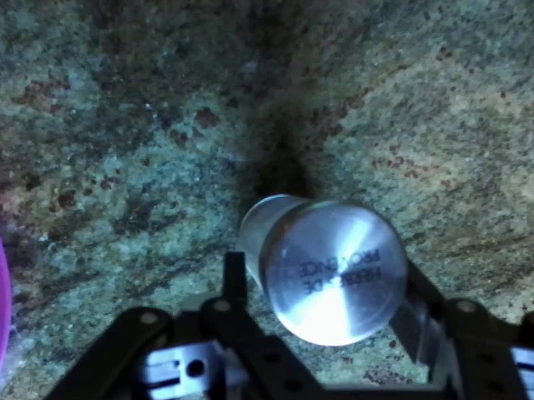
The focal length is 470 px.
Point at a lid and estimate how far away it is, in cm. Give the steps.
Pixel: (333, 276)
Edge pixels: (302, 206), (367, 336)
Apparent size = sqrt((367 - 302)^2 + (336 - 206)^2) = 145 px
Physical size ≈ 4.5 cm
Distance from the camera = focal length * physical size / apparent size = 470 * 4.5 / 145 = 14.6 cm
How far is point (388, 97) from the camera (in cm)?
22.6
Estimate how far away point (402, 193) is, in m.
0.232
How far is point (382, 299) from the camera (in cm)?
14.2
